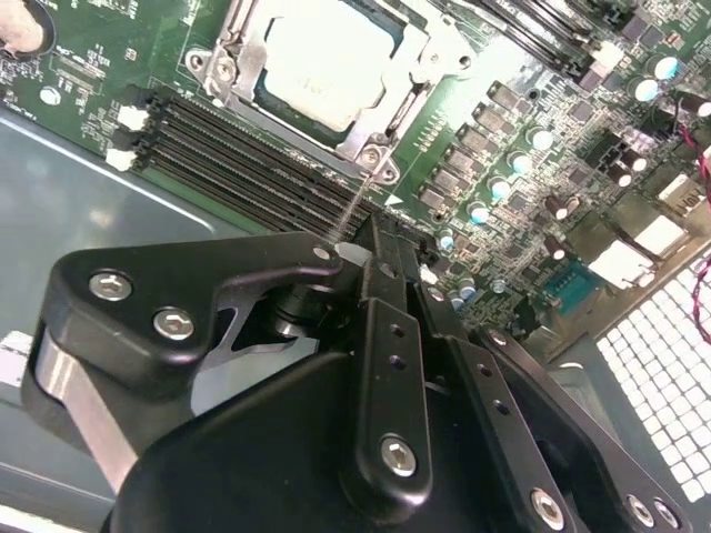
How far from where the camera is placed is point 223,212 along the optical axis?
0.216 metres

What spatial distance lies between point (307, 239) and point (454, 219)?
118 millimetres

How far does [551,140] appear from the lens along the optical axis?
0.181m

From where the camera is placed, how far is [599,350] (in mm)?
198

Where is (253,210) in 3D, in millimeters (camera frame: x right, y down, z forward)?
(-48, -26, 214)

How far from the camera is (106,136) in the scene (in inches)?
7.88

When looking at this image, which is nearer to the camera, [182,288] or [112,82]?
[182,288]

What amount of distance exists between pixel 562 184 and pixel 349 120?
0.101 m

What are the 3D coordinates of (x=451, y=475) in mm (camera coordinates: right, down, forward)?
(16, 35, 72)

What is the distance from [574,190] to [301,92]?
130mm

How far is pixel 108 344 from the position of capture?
0.212 ft

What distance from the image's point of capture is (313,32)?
0.543 ft

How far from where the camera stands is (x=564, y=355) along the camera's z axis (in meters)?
0.213

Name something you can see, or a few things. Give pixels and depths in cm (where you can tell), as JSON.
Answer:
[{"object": "cpu cover", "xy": [359, 128], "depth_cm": 18.5}, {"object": "thin wire locking lever", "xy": [352, 207]}]

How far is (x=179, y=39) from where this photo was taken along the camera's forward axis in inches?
6.95

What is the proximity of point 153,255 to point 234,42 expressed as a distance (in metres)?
0.124

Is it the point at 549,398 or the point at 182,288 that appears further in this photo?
the point at 549,398

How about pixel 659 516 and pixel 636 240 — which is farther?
pixel 636 240
